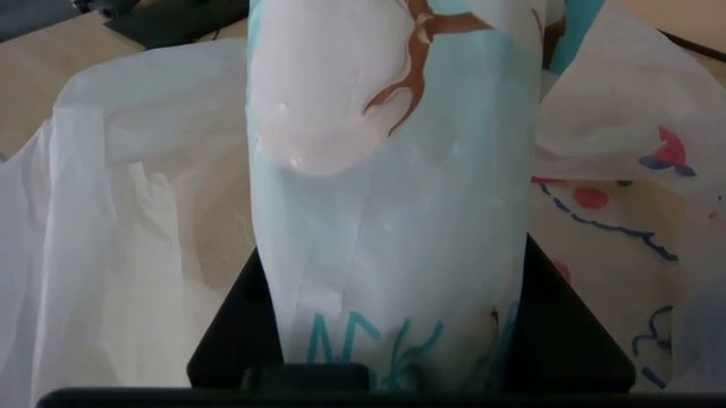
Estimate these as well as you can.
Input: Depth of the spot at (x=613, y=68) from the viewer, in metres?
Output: 0.192 m
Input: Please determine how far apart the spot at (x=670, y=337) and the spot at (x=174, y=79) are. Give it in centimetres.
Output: 22.8 cm
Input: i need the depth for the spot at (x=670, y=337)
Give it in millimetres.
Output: 139 mm
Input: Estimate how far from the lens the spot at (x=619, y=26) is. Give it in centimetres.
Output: 19.2 cm
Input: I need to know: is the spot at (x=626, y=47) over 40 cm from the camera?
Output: No
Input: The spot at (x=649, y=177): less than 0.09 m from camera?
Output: No
